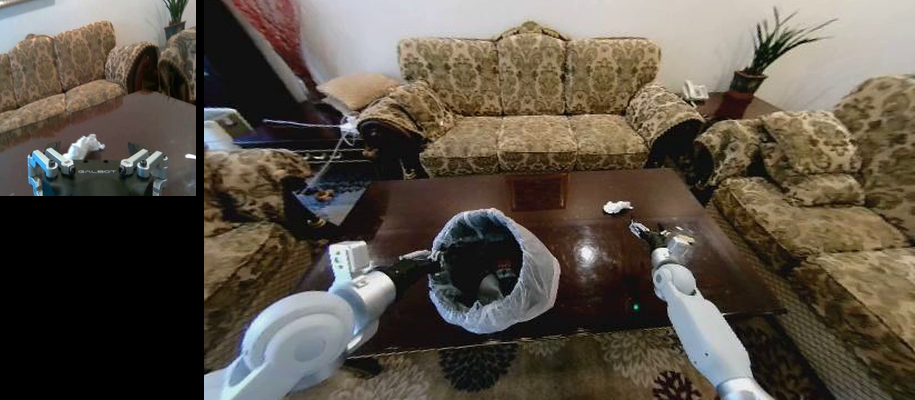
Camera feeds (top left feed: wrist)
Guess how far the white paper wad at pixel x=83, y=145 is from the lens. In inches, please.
I'd estimate 15.0 inches.
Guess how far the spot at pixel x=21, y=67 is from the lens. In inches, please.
I'd estimate 58.4 inches.
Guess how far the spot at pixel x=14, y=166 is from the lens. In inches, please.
I'd estimate 17.4 inches.
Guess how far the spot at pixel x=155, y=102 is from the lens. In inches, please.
I'd estimate 24.3 inches.
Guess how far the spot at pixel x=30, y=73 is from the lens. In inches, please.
I'd estimate 59.0 inches.
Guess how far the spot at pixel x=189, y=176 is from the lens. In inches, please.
I'd estimate 11.0 inches.
